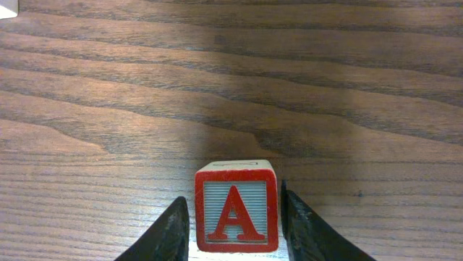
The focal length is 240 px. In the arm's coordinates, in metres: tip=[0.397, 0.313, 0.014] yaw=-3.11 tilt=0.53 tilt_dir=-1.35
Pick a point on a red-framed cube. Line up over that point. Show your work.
Red-framed cube: at (235, 184)
Going straight down, the gripper lands at: (228, 215)
Error right in the image ≈ 0.003 m
Error up in the image ≈ 0.015 m
Image right, in the arm's axes = (cos(yaw), sin(yaw)) = (cos(-3.11), sin(-3.11)) = (-1.000, -0.032)
Image up, in the arm's axes = (-sin(yaw), cos(yaw)) = (0.032, -1.000)
Move = error right × image right + error up × image up = 0.003 × (-1.000, -0.032) + 0.015 × (0.032, -1.000) = (-0.003, -0.015) m
Target = tip + move = (0.397, 0.313) + (-0.003, -0.015) = (0.394, 0.298) m
Length of the move = √((-0.003)² + (-0.015)²) = 0.015 m
Lined up to begin with (within 0.02 m)? 0.015 < 0.02, so yes
